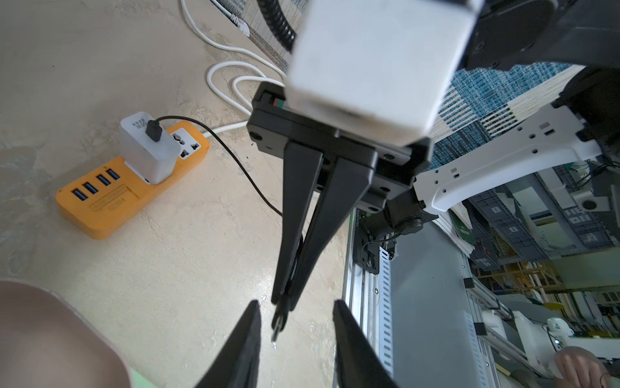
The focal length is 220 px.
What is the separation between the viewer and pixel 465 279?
672mm

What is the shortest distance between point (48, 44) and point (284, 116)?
0.35 m

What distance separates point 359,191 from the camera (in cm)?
11.1

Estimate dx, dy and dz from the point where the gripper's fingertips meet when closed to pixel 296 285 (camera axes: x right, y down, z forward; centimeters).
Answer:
(-0.2, -0.1, 2.2)

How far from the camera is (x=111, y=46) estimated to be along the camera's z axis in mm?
304

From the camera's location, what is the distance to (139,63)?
318 mm

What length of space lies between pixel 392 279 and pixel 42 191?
0.55 m

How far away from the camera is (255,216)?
33.6 centimetres

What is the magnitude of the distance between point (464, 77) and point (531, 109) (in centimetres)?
18.3

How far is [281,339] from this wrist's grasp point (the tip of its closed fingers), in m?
0.23

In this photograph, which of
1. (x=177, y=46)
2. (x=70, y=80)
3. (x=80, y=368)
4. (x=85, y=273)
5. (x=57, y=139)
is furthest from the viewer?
(x=177, y=46)

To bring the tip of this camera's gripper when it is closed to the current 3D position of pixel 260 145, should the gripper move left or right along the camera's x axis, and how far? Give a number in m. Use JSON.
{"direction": "left", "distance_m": 0.024}

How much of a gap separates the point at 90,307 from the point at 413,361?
0.50 metres

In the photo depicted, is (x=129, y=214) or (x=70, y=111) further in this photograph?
(x=70, y=111)

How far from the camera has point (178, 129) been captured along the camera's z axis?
0.28 metres

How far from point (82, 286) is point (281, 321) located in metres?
0.21

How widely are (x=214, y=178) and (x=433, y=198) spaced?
0.35 metres

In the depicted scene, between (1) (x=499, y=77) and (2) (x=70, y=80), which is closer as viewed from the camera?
(2) (x=70, y=80)

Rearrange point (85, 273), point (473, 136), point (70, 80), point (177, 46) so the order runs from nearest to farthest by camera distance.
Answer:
point (85, 273)
point (70, 80)
point (177, 46)
point (473, 136)

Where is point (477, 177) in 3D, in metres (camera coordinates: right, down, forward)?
(0.257, -0.014, 0.314)

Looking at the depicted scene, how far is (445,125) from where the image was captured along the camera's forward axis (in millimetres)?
599

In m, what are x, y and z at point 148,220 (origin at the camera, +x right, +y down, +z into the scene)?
(-0.173, 0.035, 0.248)

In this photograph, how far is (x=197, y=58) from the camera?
0.39 m

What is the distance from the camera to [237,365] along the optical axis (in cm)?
6.3

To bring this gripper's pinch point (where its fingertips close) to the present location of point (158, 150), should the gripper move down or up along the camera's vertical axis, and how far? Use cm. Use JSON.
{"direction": "up", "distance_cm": 8.4}

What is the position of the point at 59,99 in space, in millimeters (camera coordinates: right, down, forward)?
(-270, -92, 243)
